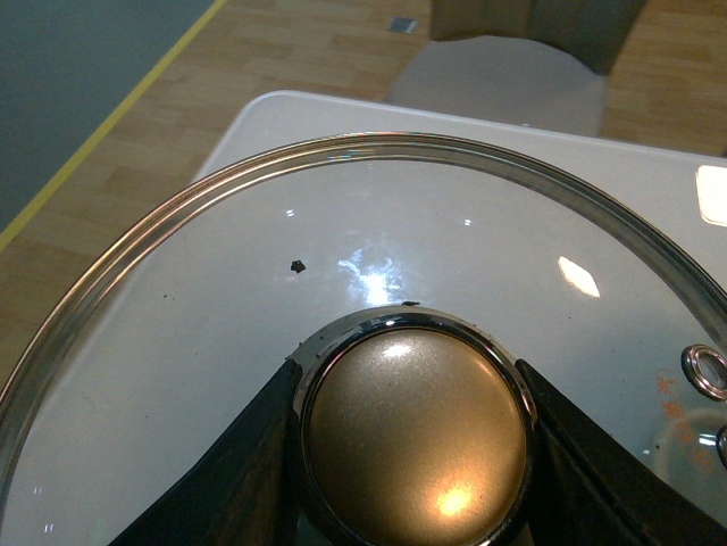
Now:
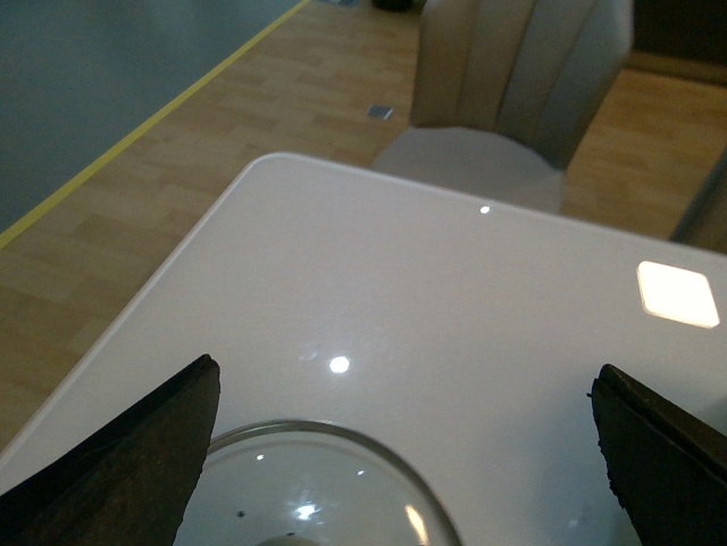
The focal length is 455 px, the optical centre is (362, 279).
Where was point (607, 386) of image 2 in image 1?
on the gripper
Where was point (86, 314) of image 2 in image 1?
hidden
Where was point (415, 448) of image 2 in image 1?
hidden
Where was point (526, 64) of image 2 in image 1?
out of view
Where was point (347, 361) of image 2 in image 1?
hidden
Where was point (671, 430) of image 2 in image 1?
on the gripper
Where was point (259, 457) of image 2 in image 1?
hidden
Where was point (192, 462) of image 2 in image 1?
on the gripper
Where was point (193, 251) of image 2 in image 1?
hidden
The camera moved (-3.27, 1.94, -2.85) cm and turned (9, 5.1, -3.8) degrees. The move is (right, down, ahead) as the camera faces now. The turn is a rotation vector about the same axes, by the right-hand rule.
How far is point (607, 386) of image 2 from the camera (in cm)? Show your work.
Same point in image 1: it moves with the camera, so can't triangulate
Estimated depth ≈ 9.4 cm
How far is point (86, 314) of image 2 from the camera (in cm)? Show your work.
Same point in image 1: hidden, so can't triangulate
Estimated depth ≈ 139.3 cm
